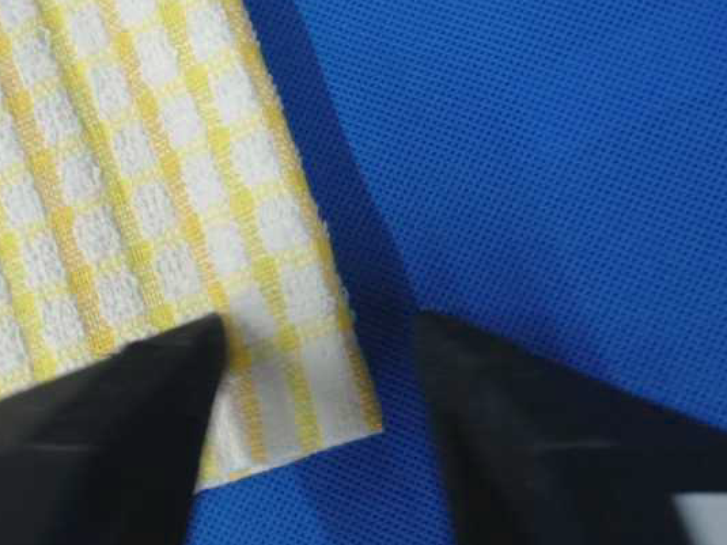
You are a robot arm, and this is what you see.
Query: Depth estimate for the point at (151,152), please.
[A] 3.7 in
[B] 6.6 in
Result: B
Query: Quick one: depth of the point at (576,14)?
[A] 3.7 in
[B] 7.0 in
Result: B
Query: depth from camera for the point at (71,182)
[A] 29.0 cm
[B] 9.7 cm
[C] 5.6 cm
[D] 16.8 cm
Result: D
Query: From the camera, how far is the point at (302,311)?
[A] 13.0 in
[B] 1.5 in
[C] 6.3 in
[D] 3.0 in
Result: C
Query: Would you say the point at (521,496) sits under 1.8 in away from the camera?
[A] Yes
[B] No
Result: B
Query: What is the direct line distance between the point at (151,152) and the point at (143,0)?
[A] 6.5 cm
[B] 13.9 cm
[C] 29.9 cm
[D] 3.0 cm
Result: D
